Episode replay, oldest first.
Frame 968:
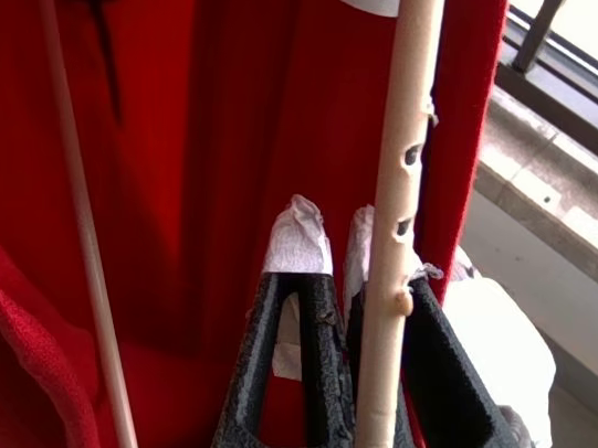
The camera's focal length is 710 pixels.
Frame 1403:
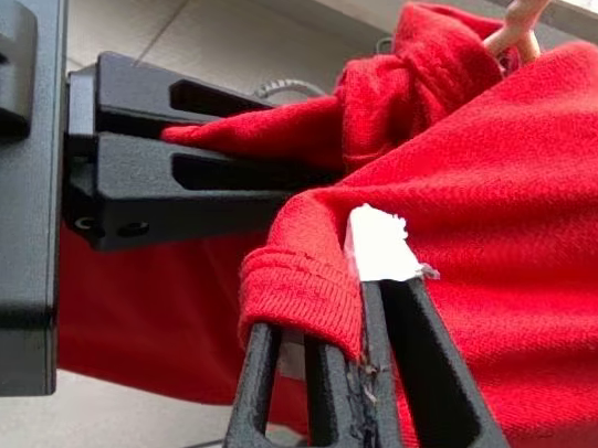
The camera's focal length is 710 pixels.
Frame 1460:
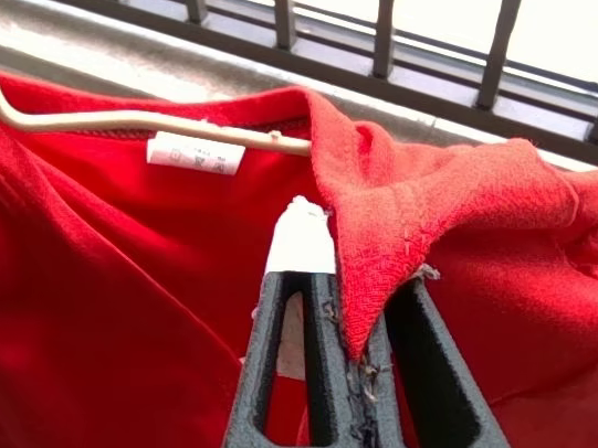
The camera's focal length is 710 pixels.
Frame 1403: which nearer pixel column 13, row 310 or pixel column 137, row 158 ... pixel column 13, row 310
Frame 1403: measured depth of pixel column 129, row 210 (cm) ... 17
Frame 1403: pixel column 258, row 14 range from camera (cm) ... 123
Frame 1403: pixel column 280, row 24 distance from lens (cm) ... 121
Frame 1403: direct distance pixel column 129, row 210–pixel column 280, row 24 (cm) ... 109
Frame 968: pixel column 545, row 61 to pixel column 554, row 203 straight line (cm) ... 16
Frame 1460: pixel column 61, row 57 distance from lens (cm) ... 100
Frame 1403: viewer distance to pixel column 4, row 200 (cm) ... 14
